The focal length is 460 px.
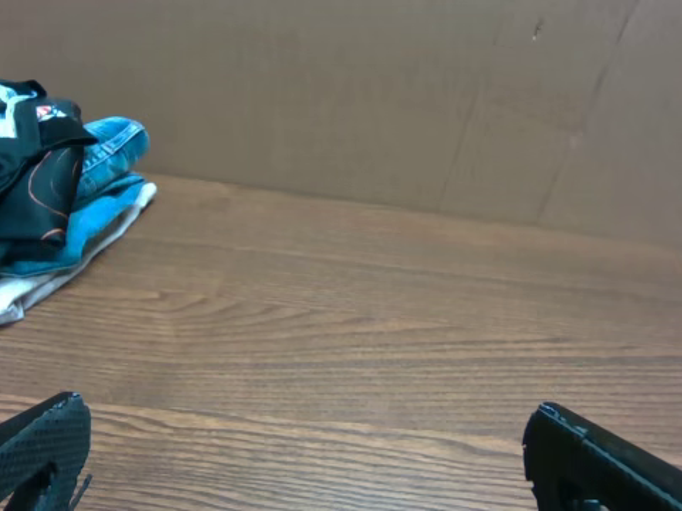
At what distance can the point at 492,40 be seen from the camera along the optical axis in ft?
1.762

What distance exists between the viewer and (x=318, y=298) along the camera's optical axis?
42.0 centimetres

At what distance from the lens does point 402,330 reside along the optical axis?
1.327 feet

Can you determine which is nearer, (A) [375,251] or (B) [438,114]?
(A) [375,251]

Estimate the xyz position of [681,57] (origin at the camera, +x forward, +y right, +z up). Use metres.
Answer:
(0.564, 0.399, 0.233)

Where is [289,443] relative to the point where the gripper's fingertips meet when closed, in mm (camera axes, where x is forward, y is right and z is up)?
(188, -25, -82)

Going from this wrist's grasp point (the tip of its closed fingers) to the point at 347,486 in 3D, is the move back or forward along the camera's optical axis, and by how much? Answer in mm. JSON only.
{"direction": "forward", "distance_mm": 171}

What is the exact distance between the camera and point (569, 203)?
65.7cm

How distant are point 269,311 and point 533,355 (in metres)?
0.231

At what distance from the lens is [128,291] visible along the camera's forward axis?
37.5 centimetres

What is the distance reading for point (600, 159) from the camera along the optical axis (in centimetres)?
62.6

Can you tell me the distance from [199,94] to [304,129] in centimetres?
13.4

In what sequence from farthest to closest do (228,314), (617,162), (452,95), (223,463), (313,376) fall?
1. (617,162)
2. (452,95)
3. (228,314)
4. (313,376)
5. (223,463)

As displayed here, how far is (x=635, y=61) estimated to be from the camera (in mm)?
563

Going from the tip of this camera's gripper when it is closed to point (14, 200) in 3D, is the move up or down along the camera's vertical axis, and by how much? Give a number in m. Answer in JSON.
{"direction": "up", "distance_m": 0.073}

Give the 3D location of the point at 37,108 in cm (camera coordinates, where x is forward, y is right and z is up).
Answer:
(39.6, -27.4, 13.3)

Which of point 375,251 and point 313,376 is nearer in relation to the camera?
point 313,376

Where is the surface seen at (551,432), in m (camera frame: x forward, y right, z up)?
(0.089, 0.040, -0.033)

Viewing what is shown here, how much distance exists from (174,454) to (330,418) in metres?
0.101

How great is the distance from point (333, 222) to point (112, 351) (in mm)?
308

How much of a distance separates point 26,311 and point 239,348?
16.3 centimetres

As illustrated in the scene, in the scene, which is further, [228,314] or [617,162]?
[617,162]

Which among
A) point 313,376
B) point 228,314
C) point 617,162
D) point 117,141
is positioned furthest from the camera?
point 617,162

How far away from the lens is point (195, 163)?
59.0 centimetres

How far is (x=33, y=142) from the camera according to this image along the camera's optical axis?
0.348m

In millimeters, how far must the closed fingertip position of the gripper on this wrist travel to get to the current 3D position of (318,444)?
209

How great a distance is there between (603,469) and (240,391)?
0.267m
